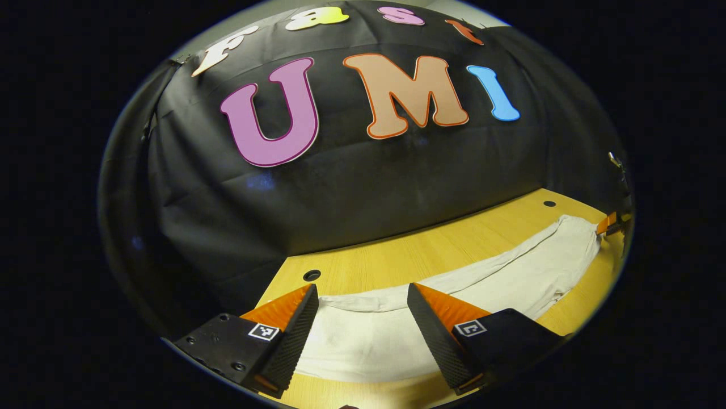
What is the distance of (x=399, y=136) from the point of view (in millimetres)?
422

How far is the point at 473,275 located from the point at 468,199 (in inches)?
12.46

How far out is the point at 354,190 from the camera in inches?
18.82

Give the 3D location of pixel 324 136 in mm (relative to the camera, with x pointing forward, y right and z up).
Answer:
(407, -94, 203)

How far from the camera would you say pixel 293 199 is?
1.545 feet

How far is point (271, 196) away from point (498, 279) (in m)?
0.584

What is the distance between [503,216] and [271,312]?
25.36 inches

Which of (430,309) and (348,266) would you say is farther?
(348,266)

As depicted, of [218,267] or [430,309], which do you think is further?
[218,267]

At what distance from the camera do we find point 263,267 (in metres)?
0.534

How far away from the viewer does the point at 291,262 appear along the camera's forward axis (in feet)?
1.745

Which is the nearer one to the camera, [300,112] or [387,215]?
[300,112]

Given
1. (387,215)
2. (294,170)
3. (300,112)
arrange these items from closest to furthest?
(300,112), (294,170), (387,215)

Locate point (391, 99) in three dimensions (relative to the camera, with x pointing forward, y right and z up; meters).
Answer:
(0.376, 0.072, 0.314)

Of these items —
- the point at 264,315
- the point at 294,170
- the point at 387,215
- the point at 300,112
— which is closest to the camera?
the point at 264,315

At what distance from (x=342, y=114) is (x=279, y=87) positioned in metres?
0.197

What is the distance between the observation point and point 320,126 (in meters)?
0.395

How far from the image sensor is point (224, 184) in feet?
1.370

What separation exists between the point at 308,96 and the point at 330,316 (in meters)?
0.554

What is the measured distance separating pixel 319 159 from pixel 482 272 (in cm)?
47.1

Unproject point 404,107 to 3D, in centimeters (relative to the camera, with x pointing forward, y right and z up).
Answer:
(38.8, 10.8, 29.6)

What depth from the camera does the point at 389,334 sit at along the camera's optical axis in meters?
0.214

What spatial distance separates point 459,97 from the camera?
383 mm
